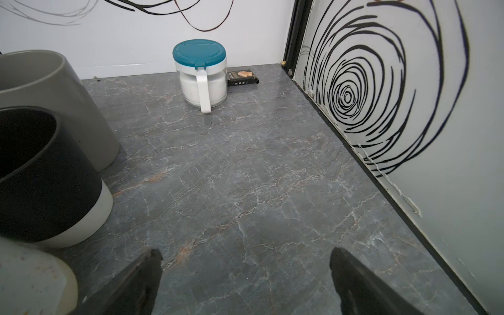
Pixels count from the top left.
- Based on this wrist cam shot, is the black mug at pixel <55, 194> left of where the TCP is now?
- yes
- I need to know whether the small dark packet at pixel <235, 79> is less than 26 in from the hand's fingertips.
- yes
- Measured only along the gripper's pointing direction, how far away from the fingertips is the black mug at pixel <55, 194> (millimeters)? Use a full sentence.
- In the gripper's forward direction, the gap from the tips to the black mug at pixel <55, 194> measures 49 mm.
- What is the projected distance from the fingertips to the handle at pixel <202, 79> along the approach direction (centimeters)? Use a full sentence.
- Looking down the gripper's axis, the fingertips are behind the handle at pixel <202, 79> by 21.8 cm.
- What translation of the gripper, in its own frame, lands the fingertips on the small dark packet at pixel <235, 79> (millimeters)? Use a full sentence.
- In the end effector's own frame, reaching the small dark packet at pixel <235, 79> takes a move of 18 mm to the left, 56 mm up and 332 mm forward.
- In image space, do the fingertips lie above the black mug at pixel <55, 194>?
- No.
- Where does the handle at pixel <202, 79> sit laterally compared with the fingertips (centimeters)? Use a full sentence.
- The lateral shift required before the jaws line up with the handle at pixel <202, 79> is 6.1 cm to the left.
